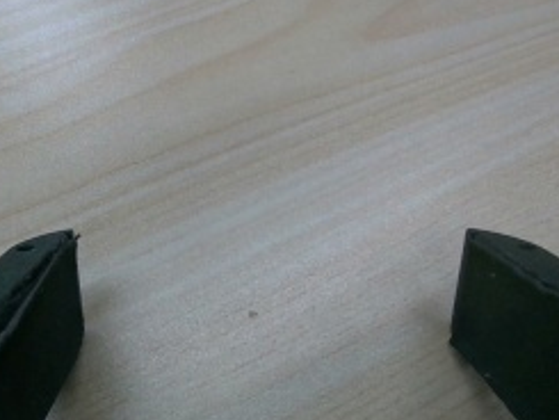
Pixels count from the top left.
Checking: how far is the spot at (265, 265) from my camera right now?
roughly 110 millimetres
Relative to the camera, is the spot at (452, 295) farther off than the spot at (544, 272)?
yes
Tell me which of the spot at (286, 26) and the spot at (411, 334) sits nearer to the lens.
the spot at (411, 334)
